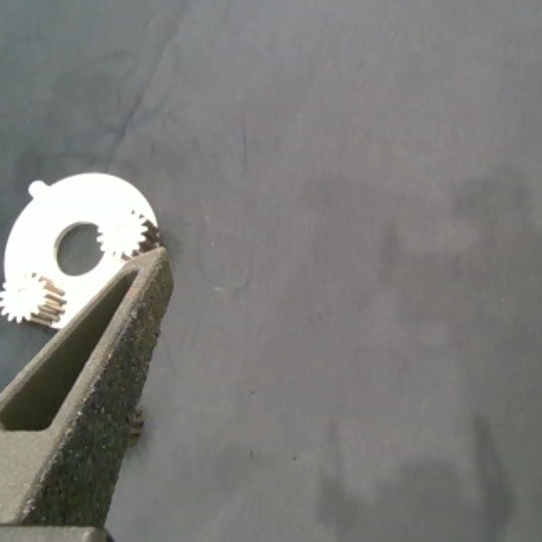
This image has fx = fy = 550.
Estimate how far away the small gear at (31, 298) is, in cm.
44.5
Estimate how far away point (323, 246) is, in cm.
43.5
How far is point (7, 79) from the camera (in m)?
0.529
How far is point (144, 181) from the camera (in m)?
0.476
